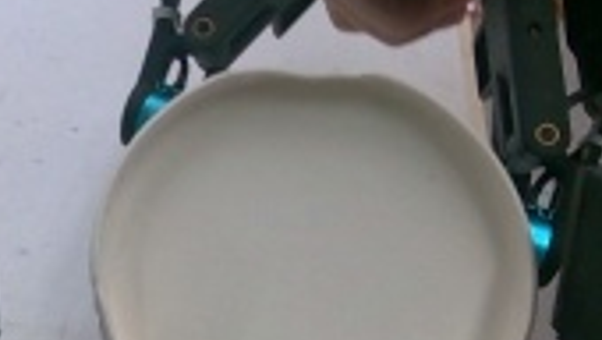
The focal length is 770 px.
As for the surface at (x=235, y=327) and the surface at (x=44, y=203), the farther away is the surface at (x=44, y=203).
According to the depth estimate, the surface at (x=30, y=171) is 33.4cm from the camera.
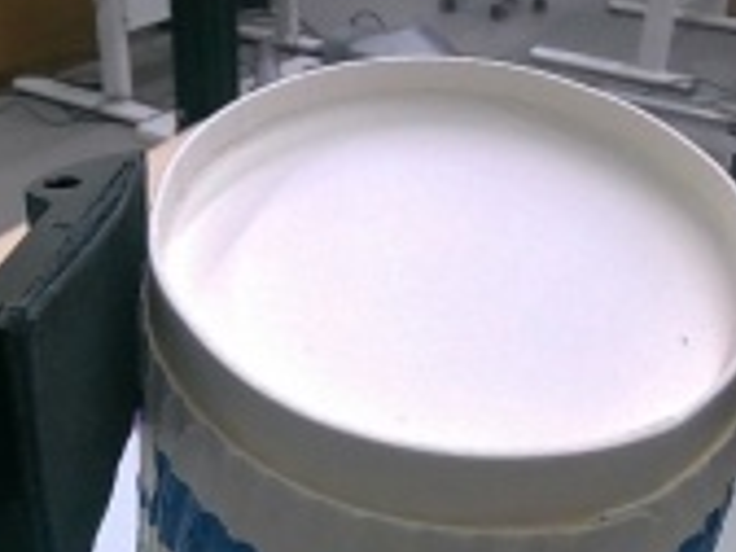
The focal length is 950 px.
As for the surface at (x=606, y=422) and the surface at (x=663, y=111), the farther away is the surface at (x=663, y=111).
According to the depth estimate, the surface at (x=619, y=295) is 8.4cm from the camera.
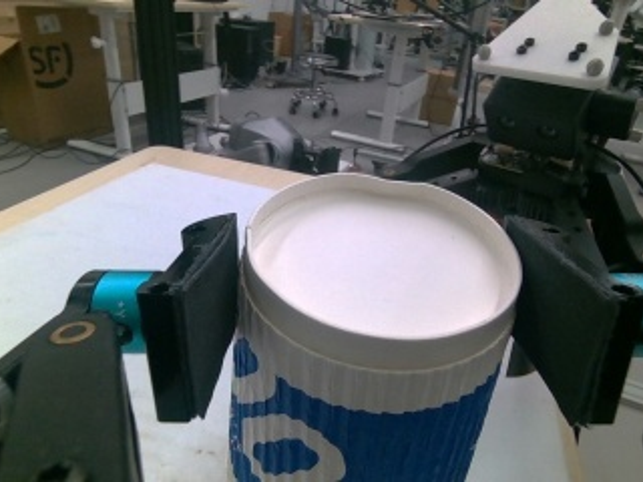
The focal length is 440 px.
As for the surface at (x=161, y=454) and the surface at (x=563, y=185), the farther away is the surface at (x=161, y=454).
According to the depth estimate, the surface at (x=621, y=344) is 6.9cm from the camera.
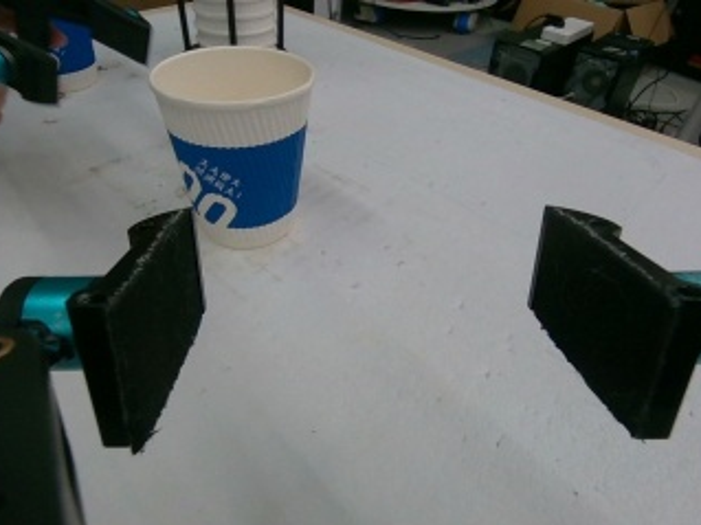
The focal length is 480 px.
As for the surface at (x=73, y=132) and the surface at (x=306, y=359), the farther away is the surface at (x=73, y=132).
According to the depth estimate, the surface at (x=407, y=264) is 27.2cm from the camera.
